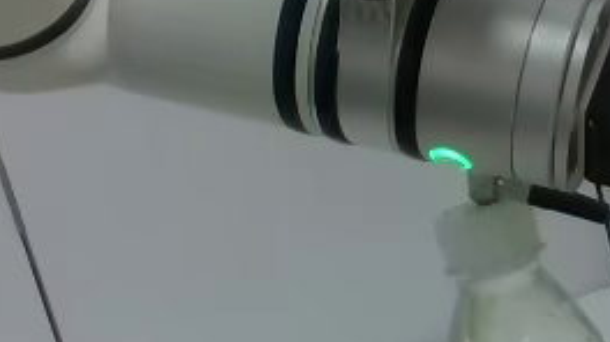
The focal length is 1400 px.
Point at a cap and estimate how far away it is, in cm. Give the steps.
Pixel: (491, 241)
Opposite edges: (441, 250), (538, 225)
Span in pixels = sqrt((538 - 441)**2 + (250 - 225)**2) = 100 px
Physical span ~ 3.1 cm
Distance from the camera = focal length * physical span / span in pixels = 1400 * 3.1 / 100 = 43.4 cm
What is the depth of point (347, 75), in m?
0.370
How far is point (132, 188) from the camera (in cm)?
91.1
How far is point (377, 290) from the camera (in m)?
0.982
